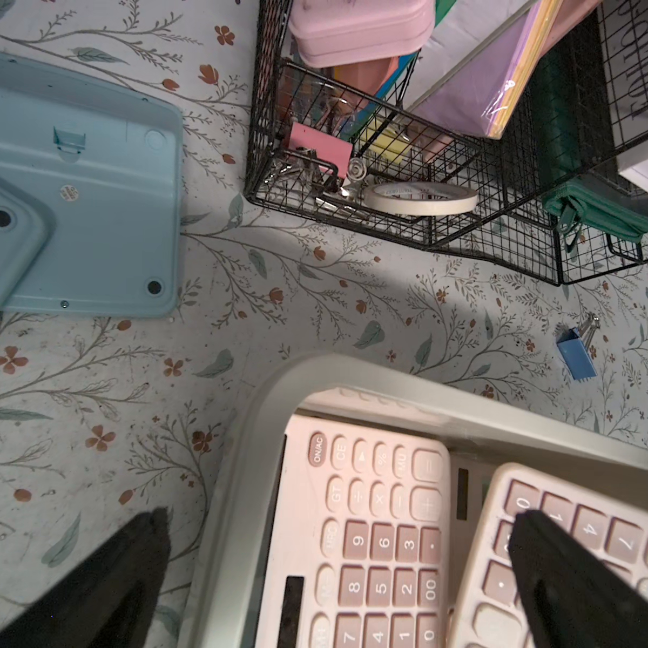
Tell me which is farther from the gripper's fingertips, the calculator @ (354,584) or the pale blue tray @ (73,138).
Answer: pale blue tray
I need the black basket @ (509,235) at the calculator. Do I move it left or right in the picture?
Answer: left
If the gripper picked up the calculator, would it bring it closer to the camera or farther from the camera to place it at the black basket @ (509,235)?
Answer: farther
Within the camera frame, is the black basket @ (509,235) situated up or down from the calculator?
Answer: up
